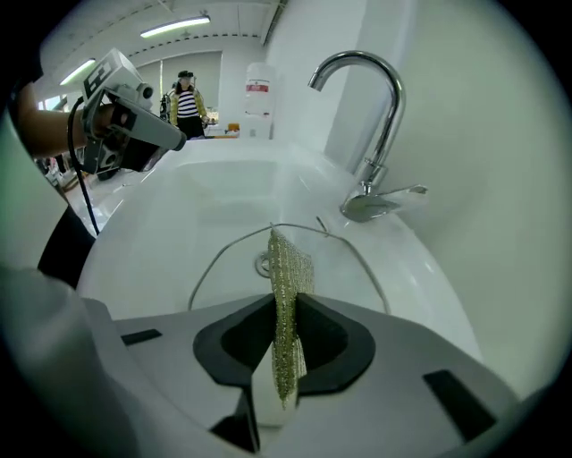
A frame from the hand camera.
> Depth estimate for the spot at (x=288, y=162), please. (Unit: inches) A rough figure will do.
16
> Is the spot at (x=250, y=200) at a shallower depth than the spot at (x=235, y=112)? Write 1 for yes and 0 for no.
1
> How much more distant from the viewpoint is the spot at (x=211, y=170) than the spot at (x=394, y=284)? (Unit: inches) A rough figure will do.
8
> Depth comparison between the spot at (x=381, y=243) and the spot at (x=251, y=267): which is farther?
spot at (x=251, y=267)
